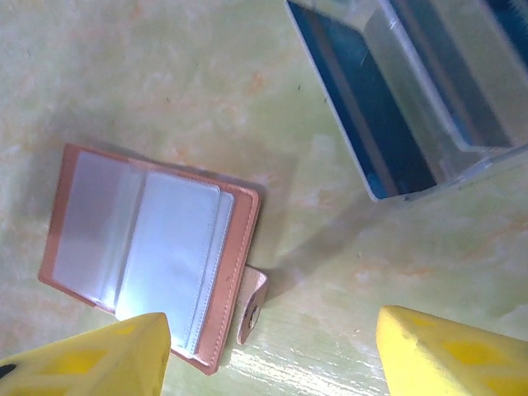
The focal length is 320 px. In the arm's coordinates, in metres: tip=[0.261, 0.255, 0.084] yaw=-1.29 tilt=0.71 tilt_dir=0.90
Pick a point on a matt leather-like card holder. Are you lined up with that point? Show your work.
Matt leather-like card holder: at (149, 237)
Where the gripper would land if lowered straight down: (336, 288)
Gap right in the picture ≈ -0.113 m
Gap up in the picture ≈ 0.026 m
Picture right, in the arm's axes = (cos(yaw), sin(yaw)) = (cos(-1.29), sin(-1.29)) = (0.277, -0.961)
Picture up, in the arm's axes = (-sin(yaw), cos(yaw)) = (0.961, 0.277)
Move = gap right × picture right + gap up × picture up = -0.113 × (0.277, -0.961) + 0.026 × (0.961, 0.277) = (-0.006, 0.116) m
Goal = tip + move = (0.261, 0.255) + (-0.006, 0.116) = (0.255, 0.371) m
Distance to move = √((-0.006)² + 0.116²) = 0.116 m
Lined up (within 0.02 m)? 0.116 ≥ 0.02, so no
